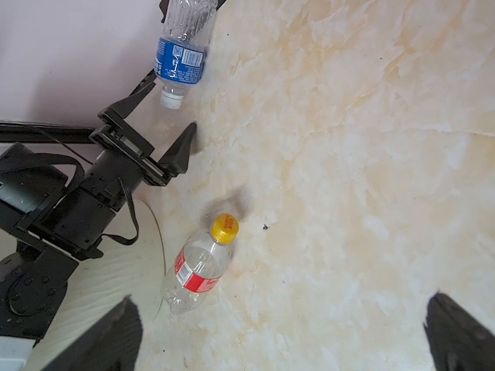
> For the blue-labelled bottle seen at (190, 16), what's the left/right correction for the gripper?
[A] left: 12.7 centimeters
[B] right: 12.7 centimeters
A
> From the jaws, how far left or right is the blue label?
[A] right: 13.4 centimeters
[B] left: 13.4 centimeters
B
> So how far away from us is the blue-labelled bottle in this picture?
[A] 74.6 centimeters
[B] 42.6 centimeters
B
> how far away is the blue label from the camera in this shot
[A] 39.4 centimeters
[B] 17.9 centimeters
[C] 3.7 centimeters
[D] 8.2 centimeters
A
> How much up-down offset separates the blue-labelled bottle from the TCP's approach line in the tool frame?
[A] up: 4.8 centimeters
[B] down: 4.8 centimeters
A
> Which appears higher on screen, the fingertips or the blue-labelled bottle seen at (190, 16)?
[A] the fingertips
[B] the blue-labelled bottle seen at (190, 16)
B
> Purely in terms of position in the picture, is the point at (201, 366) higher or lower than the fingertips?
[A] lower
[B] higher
A
